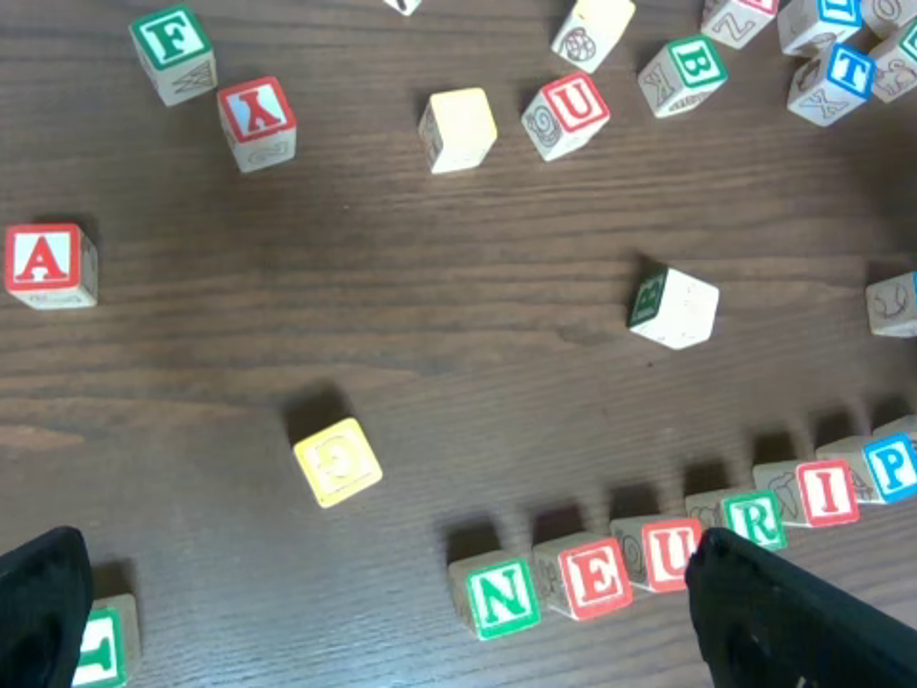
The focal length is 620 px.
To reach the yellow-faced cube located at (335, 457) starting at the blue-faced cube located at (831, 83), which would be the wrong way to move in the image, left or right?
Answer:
right
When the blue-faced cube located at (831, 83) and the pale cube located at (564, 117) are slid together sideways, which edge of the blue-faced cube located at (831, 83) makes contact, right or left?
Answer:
left
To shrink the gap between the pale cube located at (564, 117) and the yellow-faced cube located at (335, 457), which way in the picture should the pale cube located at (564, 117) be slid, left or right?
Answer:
left
